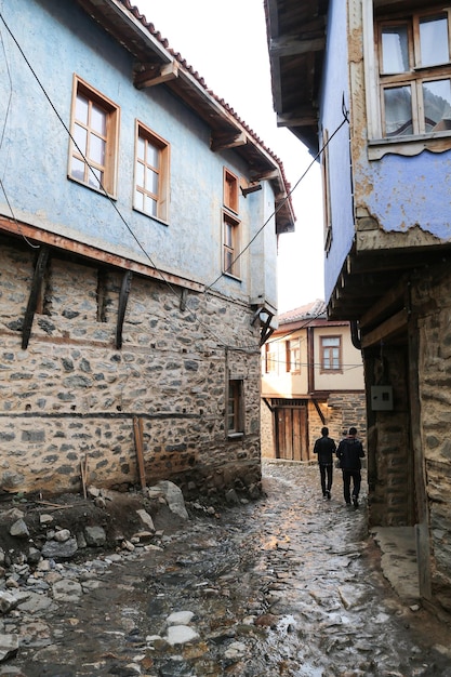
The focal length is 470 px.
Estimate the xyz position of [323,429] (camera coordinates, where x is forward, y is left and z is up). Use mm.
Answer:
(11203, -2354, -2186)

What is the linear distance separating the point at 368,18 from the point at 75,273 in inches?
188

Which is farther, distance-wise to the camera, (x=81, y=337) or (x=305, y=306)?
(x=305, y=306)

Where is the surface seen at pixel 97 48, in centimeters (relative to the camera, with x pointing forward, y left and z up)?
(706, 192, 438)

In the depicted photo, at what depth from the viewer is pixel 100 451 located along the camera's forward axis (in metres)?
6.93

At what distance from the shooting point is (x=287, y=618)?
4.21m

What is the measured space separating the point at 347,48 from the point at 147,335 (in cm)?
523

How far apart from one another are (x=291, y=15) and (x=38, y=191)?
152 inches

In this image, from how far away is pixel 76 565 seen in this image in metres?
5.32

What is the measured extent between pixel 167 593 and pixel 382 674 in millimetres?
2316

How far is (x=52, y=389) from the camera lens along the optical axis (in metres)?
6.35

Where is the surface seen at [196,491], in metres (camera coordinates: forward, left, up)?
(8.78, 0.55, -2.87)

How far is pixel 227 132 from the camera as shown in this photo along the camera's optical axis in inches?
390

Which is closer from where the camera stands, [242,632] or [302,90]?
[242,632]

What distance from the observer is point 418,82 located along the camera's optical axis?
4.02 m

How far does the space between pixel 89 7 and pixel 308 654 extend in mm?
8206

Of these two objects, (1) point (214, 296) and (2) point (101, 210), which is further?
(1) point (214, 296)

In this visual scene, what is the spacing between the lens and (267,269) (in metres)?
11.6

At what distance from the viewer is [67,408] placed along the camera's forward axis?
257 inches

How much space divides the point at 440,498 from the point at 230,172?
28.6 feet

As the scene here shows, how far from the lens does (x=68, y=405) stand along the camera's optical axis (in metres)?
6.55

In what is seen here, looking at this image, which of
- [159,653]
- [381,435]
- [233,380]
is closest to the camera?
[159,653]

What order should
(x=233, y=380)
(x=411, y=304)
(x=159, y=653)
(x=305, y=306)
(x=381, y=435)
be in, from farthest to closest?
(x=305, y=306) > (x=233, y=380) > (x=381, y=435) > (x=411, y=304) > (x=159, y=653)
